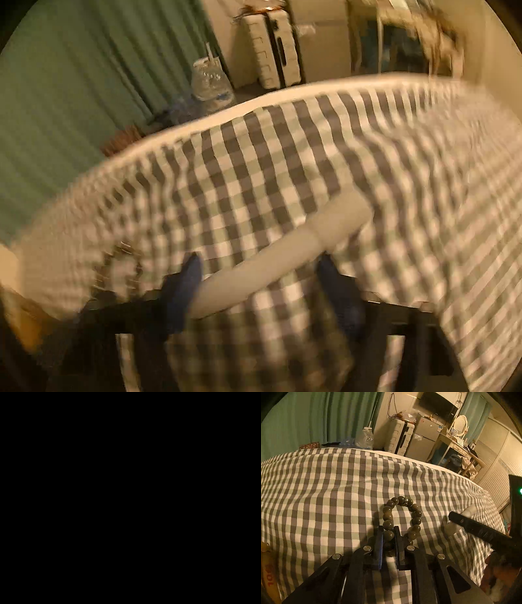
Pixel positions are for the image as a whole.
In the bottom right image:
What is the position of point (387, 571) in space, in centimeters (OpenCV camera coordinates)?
(0.0, 7.4, 9.2)

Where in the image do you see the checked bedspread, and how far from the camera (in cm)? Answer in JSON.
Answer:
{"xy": [326, 493], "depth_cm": 11.4}

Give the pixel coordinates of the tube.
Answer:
(468, 511)

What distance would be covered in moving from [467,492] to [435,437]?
4.690 feet

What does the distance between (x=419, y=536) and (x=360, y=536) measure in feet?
0.256

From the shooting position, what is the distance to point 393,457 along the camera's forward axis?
19.4 cm

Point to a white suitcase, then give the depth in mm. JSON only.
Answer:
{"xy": [401, 436], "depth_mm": 1108}

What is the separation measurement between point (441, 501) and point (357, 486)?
0.152 metres

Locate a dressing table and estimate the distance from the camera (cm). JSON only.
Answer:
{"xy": [459, 447], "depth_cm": 112.9}

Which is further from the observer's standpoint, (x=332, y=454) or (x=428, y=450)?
(x=428, y=450)

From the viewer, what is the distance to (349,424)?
4.003ft

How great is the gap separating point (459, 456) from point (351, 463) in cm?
162.6

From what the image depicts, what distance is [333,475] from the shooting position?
0.132 meters

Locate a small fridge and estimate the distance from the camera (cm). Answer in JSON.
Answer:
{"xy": [424, 439], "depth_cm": 115.6}

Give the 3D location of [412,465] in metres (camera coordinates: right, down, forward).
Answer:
(0.045, -0.071, 0.174)

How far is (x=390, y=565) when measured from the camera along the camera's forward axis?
0.097m

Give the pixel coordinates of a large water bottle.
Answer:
(367, 439)

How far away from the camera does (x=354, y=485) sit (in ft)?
0.441

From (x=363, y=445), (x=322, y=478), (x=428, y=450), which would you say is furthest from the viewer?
(x=428, y=450)

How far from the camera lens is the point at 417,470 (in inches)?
6.75

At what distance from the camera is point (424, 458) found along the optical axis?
57.39 inches

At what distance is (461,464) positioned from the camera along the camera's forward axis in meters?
1.084
